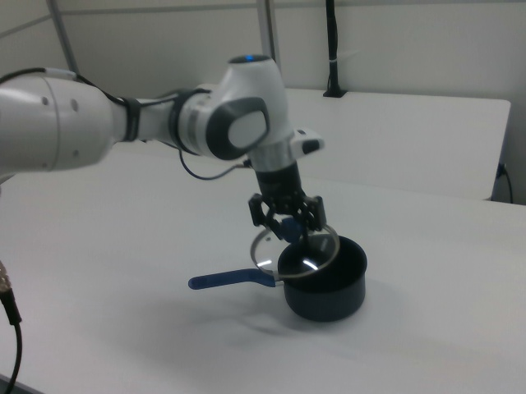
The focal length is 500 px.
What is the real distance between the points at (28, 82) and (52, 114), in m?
0.046
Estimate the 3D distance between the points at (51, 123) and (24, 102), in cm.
3.4
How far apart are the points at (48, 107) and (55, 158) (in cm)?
5.6
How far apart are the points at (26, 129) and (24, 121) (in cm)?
0.9
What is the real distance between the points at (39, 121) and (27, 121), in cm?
1.2
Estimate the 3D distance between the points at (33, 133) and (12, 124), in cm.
2.2
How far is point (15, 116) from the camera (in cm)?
51.8
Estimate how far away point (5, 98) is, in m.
0.517
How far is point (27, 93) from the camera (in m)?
0.532
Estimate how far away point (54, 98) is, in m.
0.548
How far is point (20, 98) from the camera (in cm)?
52.6
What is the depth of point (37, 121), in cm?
53.1
